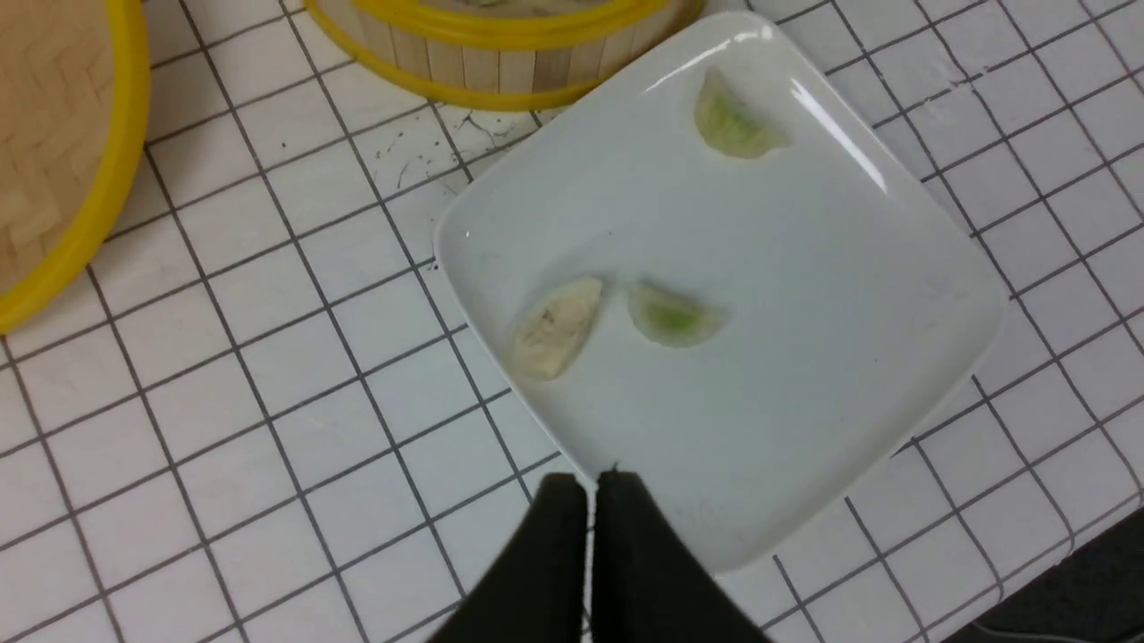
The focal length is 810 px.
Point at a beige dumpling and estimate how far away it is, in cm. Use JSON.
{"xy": [554, 329], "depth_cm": 39.0}
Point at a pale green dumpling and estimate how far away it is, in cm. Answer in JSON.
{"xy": [736, 130], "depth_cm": 43.0}
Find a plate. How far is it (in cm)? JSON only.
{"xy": [800, 235], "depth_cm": 43.7}
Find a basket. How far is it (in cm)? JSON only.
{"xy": [483, 54], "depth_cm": 39.0}
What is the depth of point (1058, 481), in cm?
42.6
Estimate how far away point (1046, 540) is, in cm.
41.9
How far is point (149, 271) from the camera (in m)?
0.405
